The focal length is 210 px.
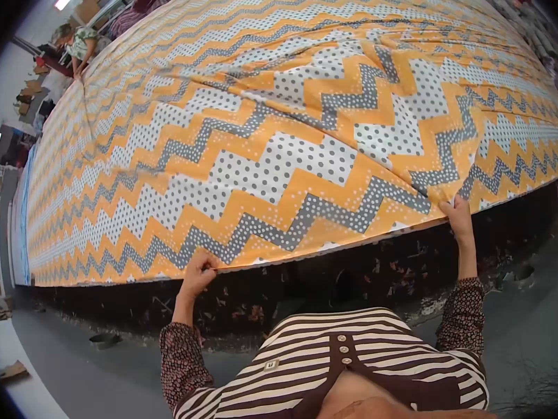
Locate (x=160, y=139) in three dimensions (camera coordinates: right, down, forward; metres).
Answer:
(-0.370, -0.219, 0.569)

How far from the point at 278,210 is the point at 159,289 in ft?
4.535

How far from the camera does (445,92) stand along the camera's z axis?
0.387 metres

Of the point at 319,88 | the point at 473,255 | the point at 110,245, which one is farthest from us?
the point at 110,245

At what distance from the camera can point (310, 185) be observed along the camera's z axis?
46.4cm

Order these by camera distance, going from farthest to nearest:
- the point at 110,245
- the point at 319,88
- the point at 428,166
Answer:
the point at 110,245, the point at 319,88, the point at 428,166

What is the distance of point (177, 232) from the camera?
54.1cm

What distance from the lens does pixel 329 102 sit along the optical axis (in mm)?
487

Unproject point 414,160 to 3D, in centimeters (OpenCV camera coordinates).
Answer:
(33.3, -12.5, 44.4)

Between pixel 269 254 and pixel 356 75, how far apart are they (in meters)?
0.500

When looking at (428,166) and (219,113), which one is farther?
(219,113)

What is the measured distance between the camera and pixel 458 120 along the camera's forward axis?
386 millimetres

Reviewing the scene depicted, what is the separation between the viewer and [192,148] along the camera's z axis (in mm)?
535

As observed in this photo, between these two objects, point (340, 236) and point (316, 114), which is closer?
point (340, 236)

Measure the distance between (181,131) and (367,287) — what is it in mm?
1222

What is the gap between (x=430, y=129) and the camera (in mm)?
430

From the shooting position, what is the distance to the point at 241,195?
0.495 m

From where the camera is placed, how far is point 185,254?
534 mm

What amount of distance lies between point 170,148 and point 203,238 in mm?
288

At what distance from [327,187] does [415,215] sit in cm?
21.1

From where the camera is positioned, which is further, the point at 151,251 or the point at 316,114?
the point at 151,251

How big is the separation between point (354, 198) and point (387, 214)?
0.272ft

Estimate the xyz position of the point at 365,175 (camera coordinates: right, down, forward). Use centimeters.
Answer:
(19.2, -7.6, 44.7)
